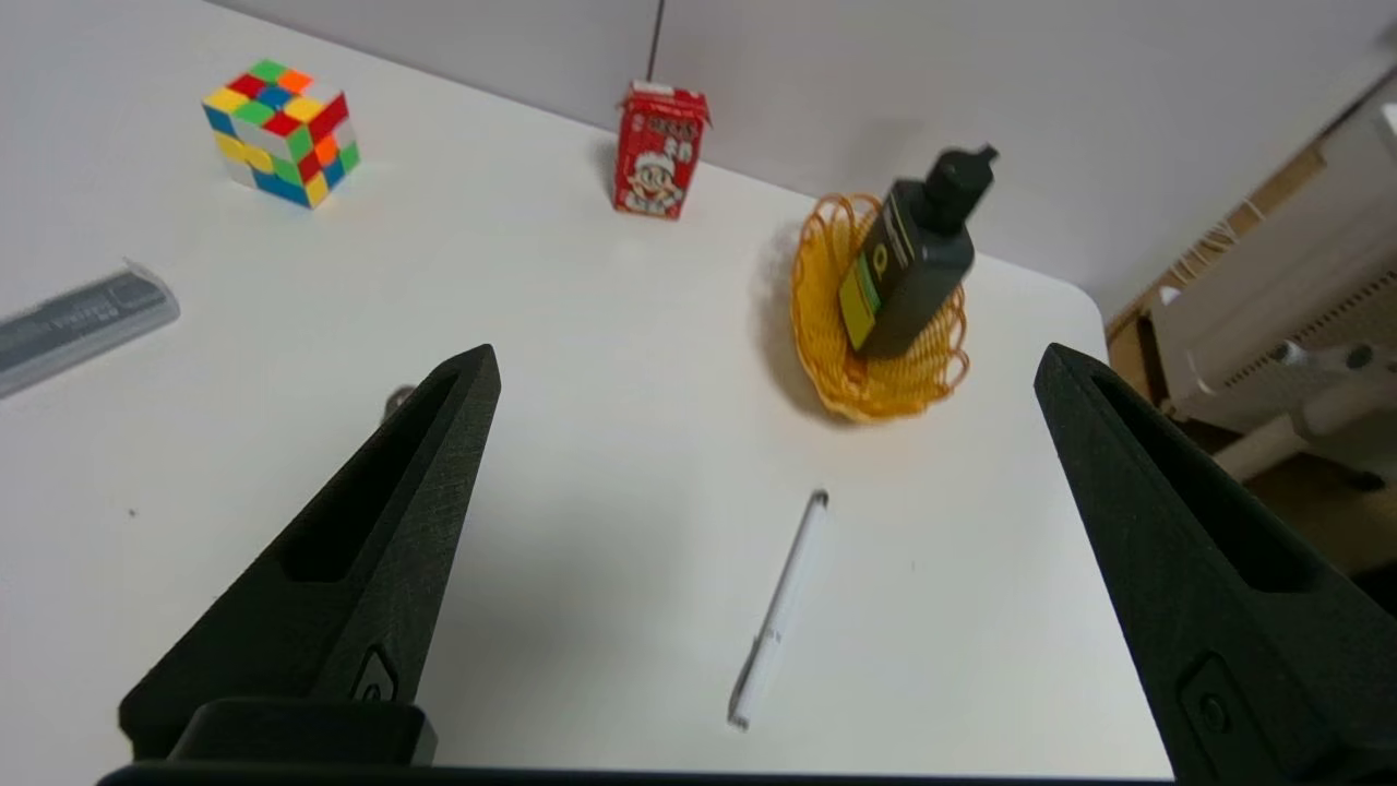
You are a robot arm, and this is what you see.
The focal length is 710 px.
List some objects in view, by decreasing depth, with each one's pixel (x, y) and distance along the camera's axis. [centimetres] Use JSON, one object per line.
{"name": "red small box", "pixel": [661, 128], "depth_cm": 45.7}
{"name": "yellow woven basket", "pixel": [850, 386], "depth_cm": 42.5}
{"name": "colorful puzzle cube", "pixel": [279, 130], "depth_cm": 40.9}
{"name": "dark green bottle", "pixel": [918, 248], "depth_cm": 38.2}
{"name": "white pen", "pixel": [760, 664], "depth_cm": 34.7}

